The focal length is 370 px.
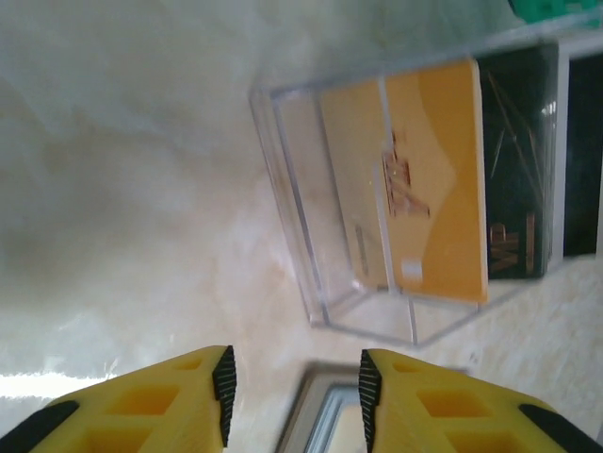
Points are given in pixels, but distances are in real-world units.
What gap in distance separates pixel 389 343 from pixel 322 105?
0.135m

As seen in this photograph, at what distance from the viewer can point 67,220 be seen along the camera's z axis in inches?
4.26

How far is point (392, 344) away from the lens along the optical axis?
208mm

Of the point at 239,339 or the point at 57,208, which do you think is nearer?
the point at 57,208

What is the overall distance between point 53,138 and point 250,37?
71mm

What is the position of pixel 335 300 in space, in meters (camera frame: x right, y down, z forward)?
(0.019, 0.033, 0.175)

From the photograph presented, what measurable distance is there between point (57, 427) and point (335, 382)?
0.482ft

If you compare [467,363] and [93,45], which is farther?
[467,363]

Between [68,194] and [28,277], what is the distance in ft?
0.087

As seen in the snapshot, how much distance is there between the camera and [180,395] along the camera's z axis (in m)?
0.066

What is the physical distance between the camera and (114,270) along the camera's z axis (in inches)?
4.67

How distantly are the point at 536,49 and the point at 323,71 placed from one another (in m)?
0.073

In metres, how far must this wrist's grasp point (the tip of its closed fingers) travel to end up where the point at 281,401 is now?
0.089

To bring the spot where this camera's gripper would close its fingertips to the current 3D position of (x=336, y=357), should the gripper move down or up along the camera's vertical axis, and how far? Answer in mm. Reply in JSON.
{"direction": "down", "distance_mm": 29}

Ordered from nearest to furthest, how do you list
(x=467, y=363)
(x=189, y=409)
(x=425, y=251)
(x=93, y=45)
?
1. (x=189, y=409)
2. (x=93, y=45)
3. (x=425, y=251)
4. (x=467, y=363)

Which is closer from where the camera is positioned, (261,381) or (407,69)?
(407,69)

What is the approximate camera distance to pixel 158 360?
13.3 centimetres

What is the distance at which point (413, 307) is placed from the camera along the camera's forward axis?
8.36 inches

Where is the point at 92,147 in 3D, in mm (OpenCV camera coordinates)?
(-60, -24, 108)

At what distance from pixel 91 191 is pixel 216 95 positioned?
0.050 metres

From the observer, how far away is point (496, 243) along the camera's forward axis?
149mm

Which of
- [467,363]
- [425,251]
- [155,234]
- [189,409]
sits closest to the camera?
[189,409]

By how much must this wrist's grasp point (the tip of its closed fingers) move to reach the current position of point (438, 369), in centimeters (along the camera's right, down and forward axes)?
(2.9, -0.5, -1.7)

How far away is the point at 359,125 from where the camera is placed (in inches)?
5.62

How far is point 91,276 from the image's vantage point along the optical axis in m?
0.115

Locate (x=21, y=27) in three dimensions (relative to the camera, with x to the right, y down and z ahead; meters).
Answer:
(-0.070, -0.052, 0.094)

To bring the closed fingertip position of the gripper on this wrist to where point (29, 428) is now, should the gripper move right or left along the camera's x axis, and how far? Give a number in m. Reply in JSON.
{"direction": "left", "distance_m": 0.041}
